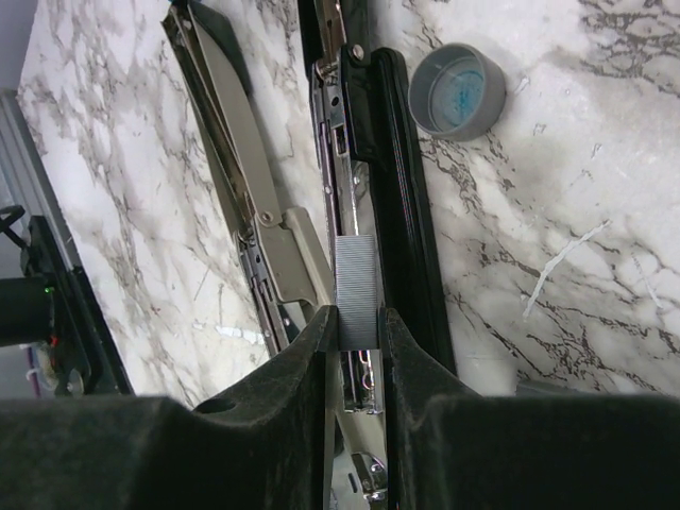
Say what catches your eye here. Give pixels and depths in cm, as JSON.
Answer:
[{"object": "black bar", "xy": [406, 213], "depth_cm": 18.0}, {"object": "grey cap", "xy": [457, 90], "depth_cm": 17.2}]

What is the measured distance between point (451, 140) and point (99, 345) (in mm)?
378

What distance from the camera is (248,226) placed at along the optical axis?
0.227 m

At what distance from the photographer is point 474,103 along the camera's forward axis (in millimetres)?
168

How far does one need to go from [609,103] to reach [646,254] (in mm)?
49

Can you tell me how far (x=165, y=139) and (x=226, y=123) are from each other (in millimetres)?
111

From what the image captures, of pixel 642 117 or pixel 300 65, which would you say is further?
pixel 300 65

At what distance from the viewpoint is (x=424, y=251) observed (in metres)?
0.179

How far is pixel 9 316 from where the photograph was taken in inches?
16.73

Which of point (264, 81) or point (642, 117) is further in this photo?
point (264, 81)

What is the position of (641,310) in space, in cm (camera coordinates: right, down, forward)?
(9.3, 1.7, 13.5)

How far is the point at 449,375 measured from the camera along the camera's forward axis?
0.084 meters

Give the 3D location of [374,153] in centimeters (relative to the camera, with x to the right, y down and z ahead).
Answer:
(1.4, -4.0, 17.9)

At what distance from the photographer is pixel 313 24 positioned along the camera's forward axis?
191 millimetres

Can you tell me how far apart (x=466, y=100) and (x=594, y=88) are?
4.5 cm

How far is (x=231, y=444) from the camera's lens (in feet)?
0.152

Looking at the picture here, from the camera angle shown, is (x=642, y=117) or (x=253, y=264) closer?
(x=642, y=117)

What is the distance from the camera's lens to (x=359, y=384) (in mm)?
165
